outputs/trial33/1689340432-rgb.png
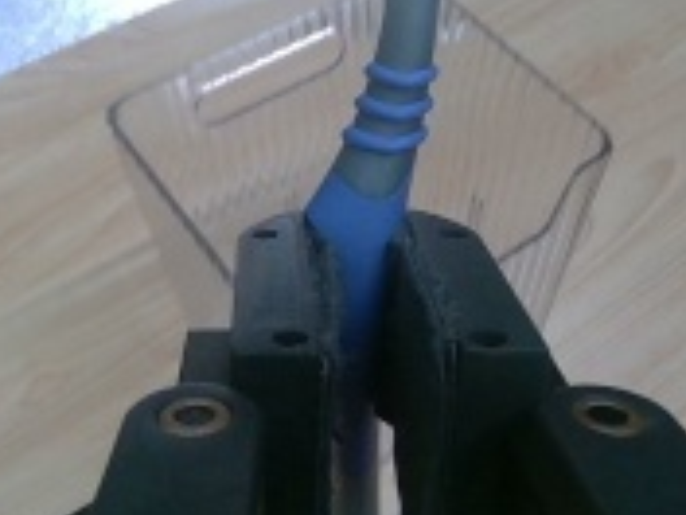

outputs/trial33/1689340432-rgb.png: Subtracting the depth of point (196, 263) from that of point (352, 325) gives -4.6 inches.
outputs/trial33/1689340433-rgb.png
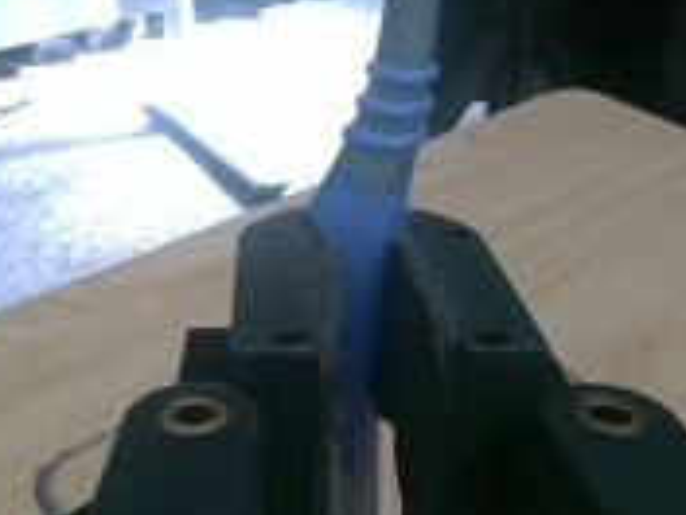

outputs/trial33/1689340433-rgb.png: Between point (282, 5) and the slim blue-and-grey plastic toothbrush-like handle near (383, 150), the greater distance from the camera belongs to point (282, 5).
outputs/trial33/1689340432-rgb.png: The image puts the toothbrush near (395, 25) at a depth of 3.7 inches.
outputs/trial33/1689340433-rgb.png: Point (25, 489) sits 11.5 inches from the camera.
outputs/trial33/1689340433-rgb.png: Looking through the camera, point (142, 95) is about 72.7 inches away.
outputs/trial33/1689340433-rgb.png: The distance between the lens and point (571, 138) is 20.4 inches.
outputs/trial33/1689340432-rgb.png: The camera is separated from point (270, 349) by 3.1 inches.
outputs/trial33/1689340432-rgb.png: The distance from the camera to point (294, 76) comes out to 10.4 inches.
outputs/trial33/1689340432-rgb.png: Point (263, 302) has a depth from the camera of 3.5 inches.
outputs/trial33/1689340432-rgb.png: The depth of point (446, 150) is 11.8 inches.
